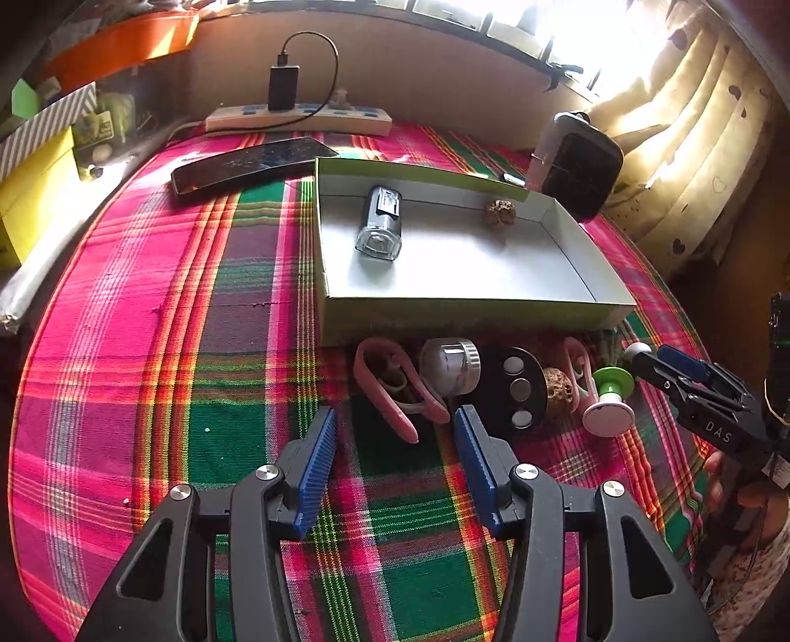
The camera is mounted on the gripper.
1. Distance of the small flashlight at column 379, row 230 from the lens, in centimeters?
17.4cm
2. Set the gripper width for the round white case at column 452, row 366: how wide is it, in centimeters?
2.7cm
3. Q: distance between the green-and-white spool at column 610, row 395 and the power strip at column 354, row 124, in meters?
0.407m
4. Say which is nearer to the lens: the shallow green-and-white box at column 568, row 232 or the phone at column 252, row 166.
the phone
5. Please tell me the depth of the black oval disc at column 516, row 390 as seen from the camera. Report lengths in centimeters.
12.9cm
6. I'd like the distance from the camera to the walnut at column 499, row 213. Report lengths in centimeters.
23.1cm
